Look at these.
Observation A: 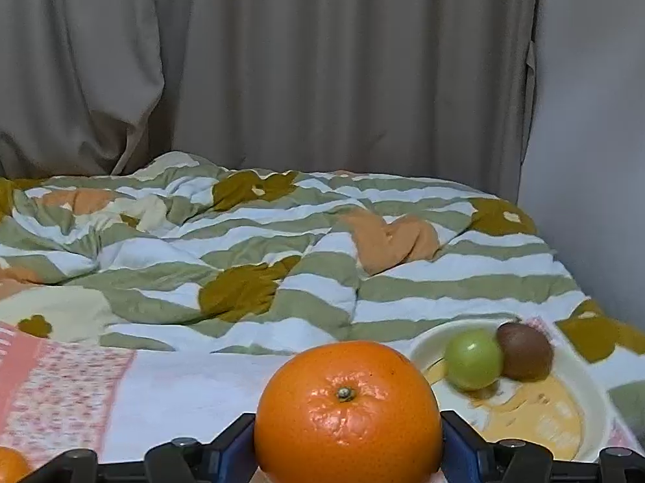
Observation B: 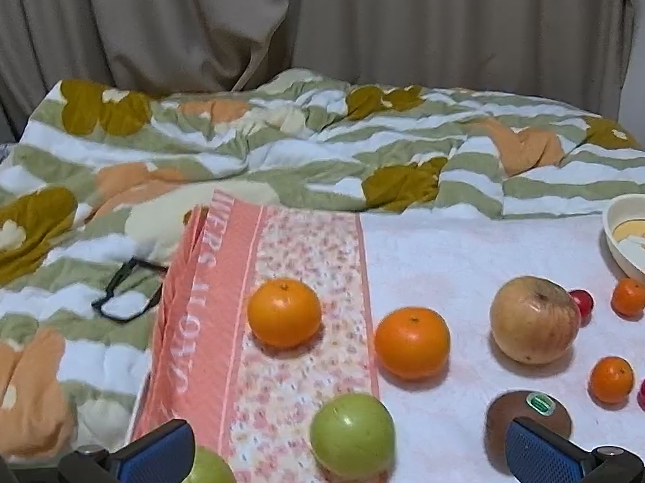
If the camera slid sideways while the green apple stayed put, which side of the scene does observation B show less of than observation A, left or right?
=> left
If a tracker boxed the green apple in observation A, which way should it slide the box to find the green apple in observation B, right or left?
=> left
